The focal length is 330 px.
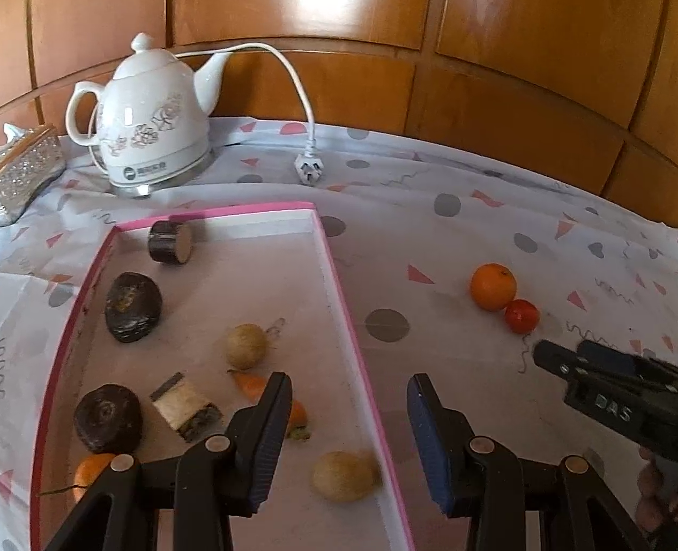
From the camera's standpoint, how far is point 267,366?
0.624ft

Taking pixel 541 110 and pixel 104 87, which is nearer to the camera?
pixel 104 87

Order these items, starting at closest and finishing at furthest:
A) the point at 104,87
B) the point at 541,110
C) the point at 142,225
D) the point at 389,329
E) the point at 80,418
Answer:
1. the point at 80,418
2. the point at 389,329
3. the point at 142,225
4. the point at 104,87
5. the point at 541,110

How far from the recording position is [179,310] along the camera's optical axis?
0.215m

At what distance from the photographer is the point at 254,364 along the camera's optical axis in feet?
0.597

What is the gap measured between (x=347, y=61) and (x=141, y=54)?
0.889ft

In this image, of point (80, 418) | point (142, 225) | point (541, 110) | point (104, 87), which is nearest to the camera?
point (80, 418)

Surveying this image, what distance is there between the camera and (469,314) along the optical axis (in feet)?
0.797

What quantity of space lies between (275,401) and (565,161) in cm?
56.8

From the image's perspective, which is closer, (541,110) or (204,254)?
(204,254)

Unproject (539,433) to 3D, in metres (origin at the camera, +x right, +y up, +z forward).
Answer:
(0.133, -0.103, 0.169)

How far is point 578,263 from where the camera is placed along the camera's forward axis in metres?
0.323

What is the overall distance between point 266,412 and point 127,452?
4.57 inches

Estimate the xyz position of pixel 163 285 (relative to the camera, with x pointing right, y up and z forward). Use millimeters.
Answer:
(-137, -6, 231)

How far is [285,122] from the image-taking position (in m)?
0.421

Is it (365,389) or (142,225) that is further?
(142,225)

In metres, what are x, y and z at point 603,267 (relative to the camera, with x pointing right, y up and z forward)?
(0.344, 0.016, 0.327)

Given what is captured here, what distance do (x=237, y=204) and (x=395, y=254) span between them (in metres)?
0.164

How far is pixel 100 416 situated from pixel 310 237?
213 millimetres

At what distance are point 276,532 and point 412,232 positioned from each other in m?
0.271

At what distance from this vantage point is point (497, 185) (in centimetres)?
41.7

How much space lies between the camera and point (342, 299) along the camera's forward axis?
0.198 m

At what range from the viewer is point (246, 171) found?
37.6 centimetres
